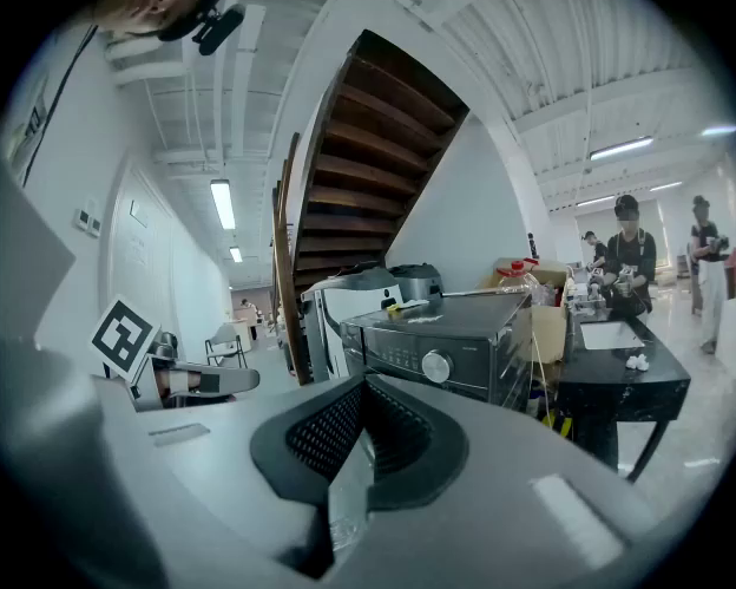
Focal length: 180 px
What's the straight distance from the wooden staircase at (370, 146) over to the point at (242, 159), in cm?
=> Looks like 115.0 centimetres.
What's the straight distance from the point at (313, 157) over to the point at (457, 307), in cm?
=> Looks like 130.5 centimetres.
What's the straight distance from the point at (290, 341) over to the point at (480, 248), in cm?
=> Looks like 206.8 centimetres.
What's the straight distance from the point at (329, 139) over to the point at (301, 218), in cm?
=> Looks like 66.2 centimetres.
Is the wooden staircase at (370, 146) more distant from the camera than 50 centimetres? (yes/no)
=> Yes
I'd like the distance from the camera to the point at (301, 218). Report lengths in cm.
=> It's roughly 138.9 centimetres from the lens.
